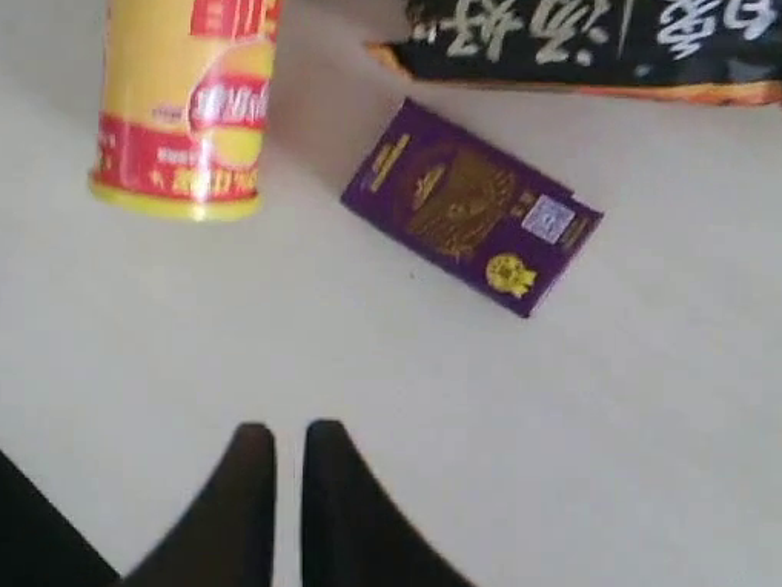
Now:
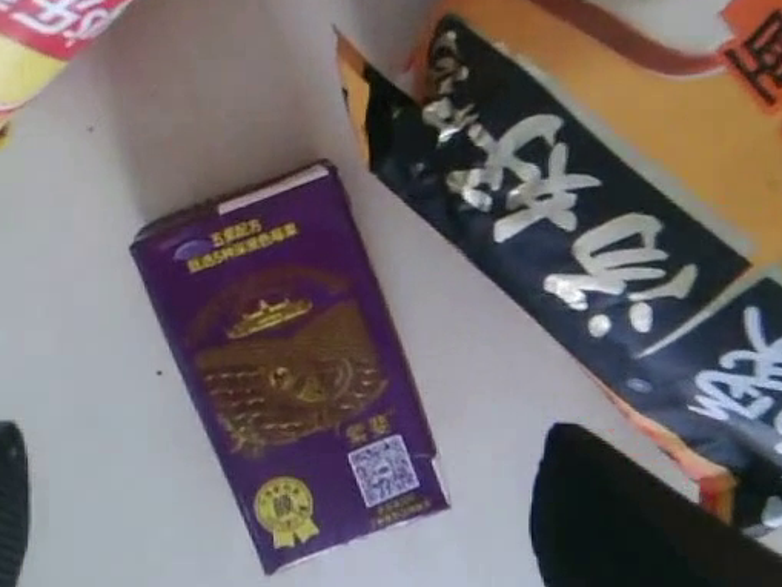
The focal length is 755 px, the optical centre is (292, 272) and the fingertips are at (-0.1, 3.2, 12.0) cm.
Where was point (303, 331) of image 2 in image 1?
[449, 180]
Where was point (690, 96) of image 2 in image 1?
out of view
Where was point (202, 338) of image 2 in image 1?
[402, 220]
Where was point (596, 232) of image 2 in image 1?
[536, 18]
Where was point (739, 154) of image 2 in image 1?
out of view
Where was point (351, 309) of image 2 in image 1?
[464, 153]
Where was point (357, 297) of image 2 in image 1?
[461, 145]
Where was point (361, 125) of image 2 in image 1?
[396, 66]
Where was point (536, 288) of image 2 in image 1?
[537, 67]
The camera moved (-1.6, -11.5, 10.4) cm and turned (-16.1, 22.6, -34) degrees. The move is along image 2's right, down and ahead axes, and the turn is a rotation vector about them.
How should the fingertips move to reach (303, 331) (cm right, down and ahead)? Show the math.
In image 1: (449, 180)
Lens distortion: small
Corrected for the turn = (449, 180) rotated by (16.1, -22.6, 34) degrees = (254, -12)
Shift in y = -12 - 331 = -343 px
Pixels from centre = -12 - 272 = -284 px
Depth = (focal length × move down - pixels from centre × move ahead) / shift = (755 × (-11.5) - (-284) × 10.4) / (-343) = (-8682.5 - (-2953.6)) / (-343) = -5728.9 / (-343) = 16.7 cm
Right of the camera = (x - centre x) × depth / focal length = (303 - 292) × 16.7 / 755 = 0.2 cm
Down from the camera = (y - centre y) × depth / focal length = (331 - 272) × 16.7 / 755 = 1.3 cm
From the fingertips = (right, down, depth) - fingertips = (0.2, 1.3, 16.7) - (-0.1, 3.2, 12.0) = (0.3, -1.9, 4.7) cm
Between the fingers? no
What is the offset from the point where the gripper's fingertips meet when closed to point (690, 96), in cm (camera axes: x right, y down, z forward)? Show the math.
In image 1: out of view, so can't triangulate
Depth by eye ≈ 13.7 cm
Right of the camera = (x - centre x) × depth / focal length = (690 - 292) × 13.7 / 755 = 7.2 cm
Down from the camera = (y - centre y) × depth / focal length = (96 - 272) × 13.7 / 755 = -3.2 cm
From the fingertips = (right, down, depth) - fingertips = (7.2, -3.2, 13.7) - (-0.1, 3.2, 12.0) = (7.3, -6.4, 1.7) cm
Between the fingers? no
